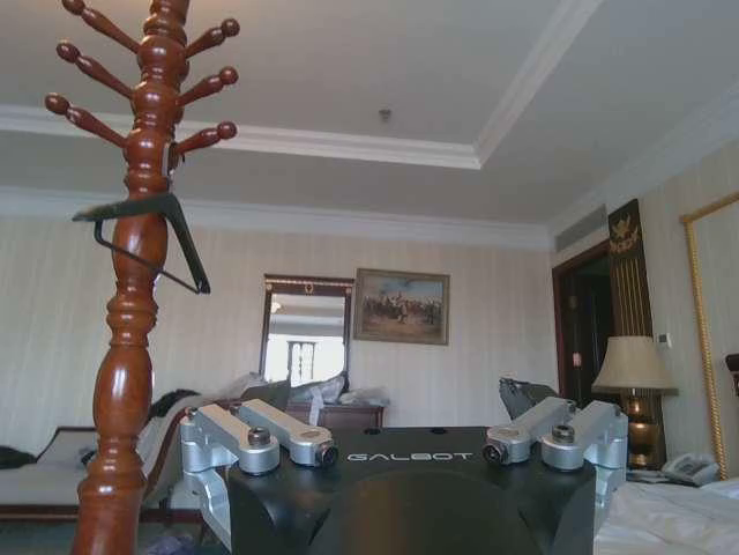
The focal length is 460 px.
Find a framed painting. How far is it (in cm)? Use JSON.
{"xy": [401, 306], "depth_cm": 391.2}
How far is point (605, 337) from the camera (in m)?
3.828
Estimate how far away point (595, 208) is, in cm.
347.6
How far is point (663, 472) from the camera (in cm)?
223.3
